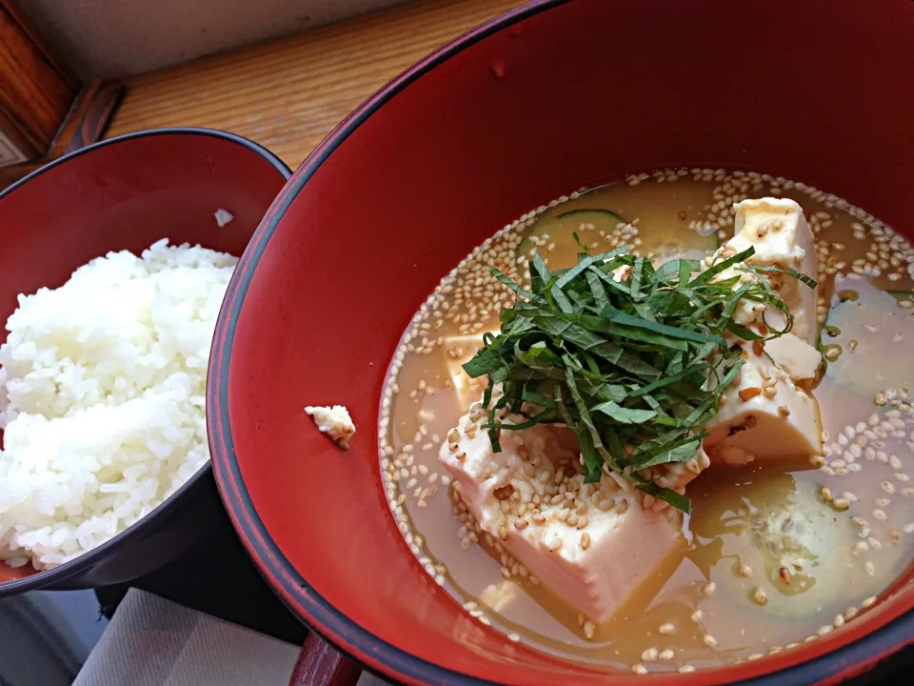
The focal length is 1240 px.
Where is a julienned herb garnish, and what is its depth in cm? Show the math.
Position in the image: (624, 354)
Edges: (486, 392), (812, 286)
Size in the image = sqrt((812 - 486)^2 + (392 - 286)^2) = 343 px
Actual size: about 6.2 cm
Depth = focal length * actual size / size in the image = 1240 * 6.2 / 343 = 22.4 cm
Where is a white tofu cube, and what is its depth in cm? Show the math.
Position in the image: (562, 514)
Edges: (447, 436), (655, 579)
Size in the image = sqrt((655 - 447)^2 + (579 - 436)^2) = 252 px
Actual size: about 4.6 cm
Depth = focal length * actual size / size in the image = 1240 * 4.6 / 252 = 22.6 cm
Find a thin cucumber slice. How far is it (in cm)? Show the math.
Position in the image: (566, 228)
Edges: (517, 247), (618, 213)
Size in the image = sqrt((618 - 517)^2 + (247 - 213)^2) = 107 px
Actual size: about 2.4 cm
Depth = focal length * actual size / size in the image = 1240 * 2.4 / 107 = 27.8 cm
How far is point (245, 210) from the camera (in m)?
0.306
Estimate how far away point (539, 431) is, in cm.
23.2
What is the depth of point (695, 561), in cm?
22.5
